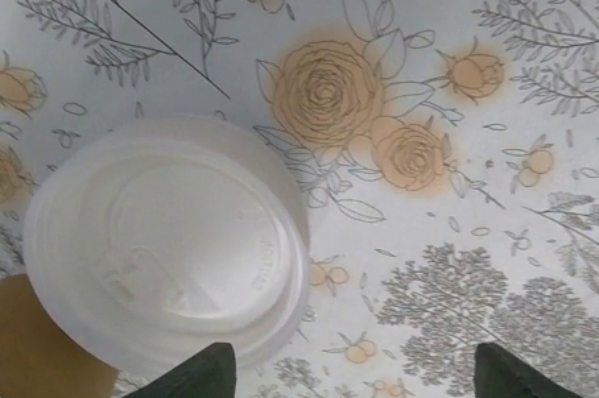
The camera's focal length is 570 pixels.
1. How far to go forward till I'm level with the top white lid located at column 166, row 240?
50 millimeters
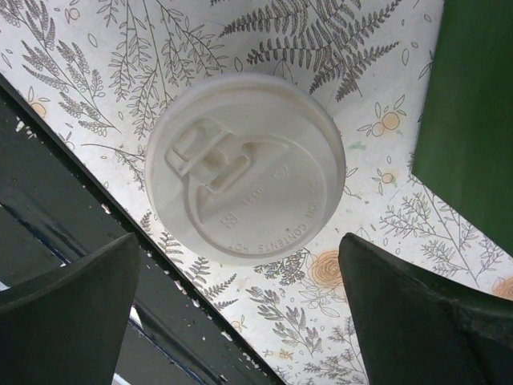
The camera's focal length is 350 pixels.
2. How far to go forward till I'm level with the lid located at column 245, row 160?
17 millimeters
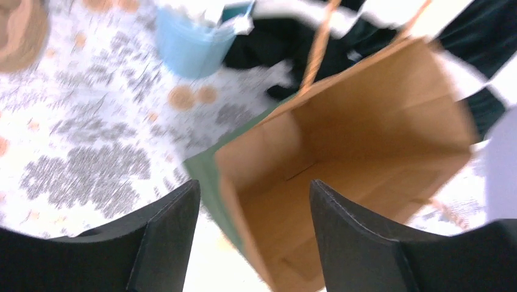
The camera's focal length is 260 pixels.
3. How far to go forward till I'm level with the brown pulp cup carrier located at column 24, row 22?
210 millimeters
